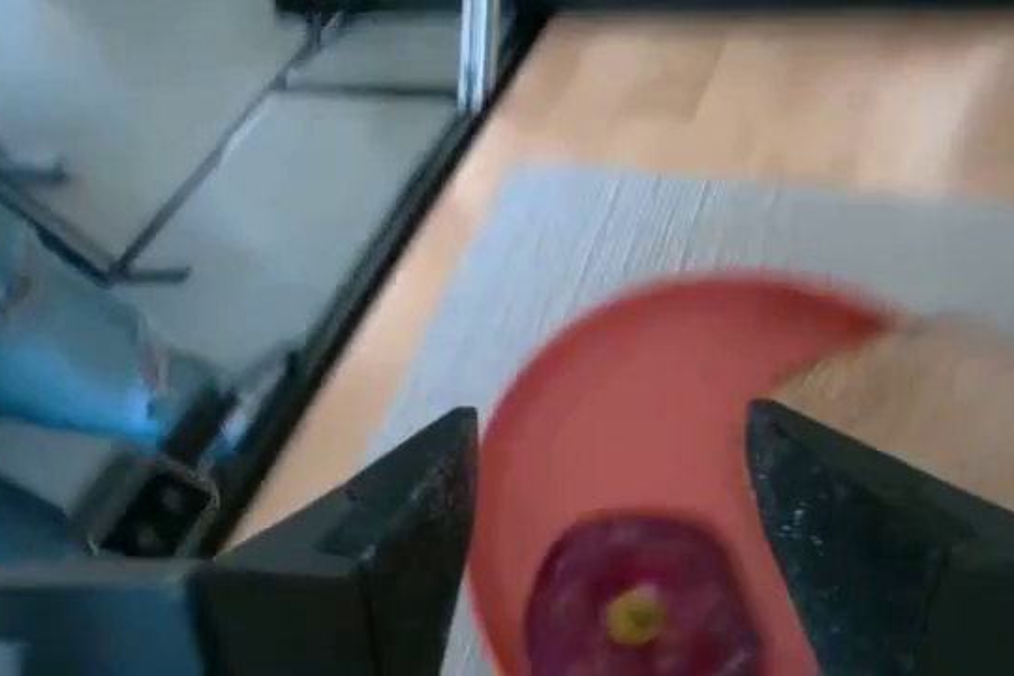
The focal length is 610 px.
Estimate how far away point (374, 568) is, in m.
0.062
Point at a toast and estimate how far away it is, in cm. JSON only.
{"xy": [949, 406], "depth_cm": 20.3}
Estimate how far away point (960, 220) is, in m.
0.291
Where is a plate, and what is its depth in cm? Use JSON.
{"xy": [676, 406], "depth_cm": 25.9}
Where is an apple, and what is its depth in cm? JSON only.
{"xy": [631, 599], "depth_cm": 15.8}
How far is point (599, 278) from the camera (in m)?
0.328
